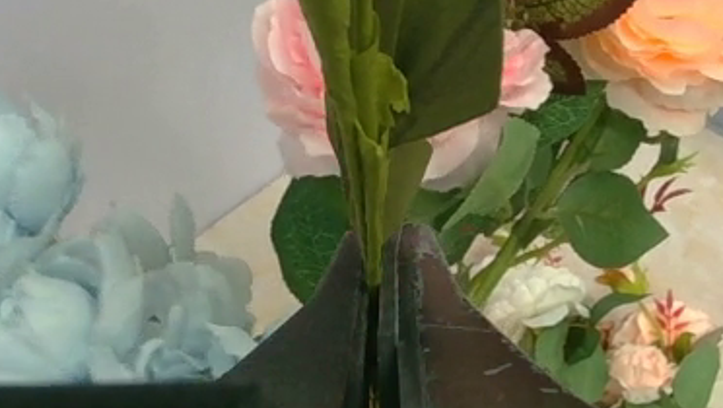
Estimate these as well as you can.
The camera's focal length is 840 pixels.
Query: Determine whether the spot at (570, 381) is located at a distance greater than 0.98 m from the camera. (Y/N)
Result: N
Query: Pick the nearer of the spot at (57, 82) and the spot at (20, 125).
Result: The spot at (20, 125)
Query: Compute the depth of the spot at (576, 234) in camera coordinates. (Unit: m) No need to be exact.
Result: 0.28 m
Query: Calculate the distance from the spot at (638, 74) to the spot at (20, 125). (Unit: m) No need to be exact.
Result: 0.18 m
Query: How much farther off is the spot at (533, 4) than the spot at (335, 28) (m)? No need to be exact.
Result: 0.13 m
Query: camera to the spot at (638, 74) distance pls
(Unit: m) No need to be exact.
Result: 0.23 m
Query: Between the spot at (533, 4) and the spot at (57, 82), what's the distance (m)? No need to be exact.
Result: 0.38 m
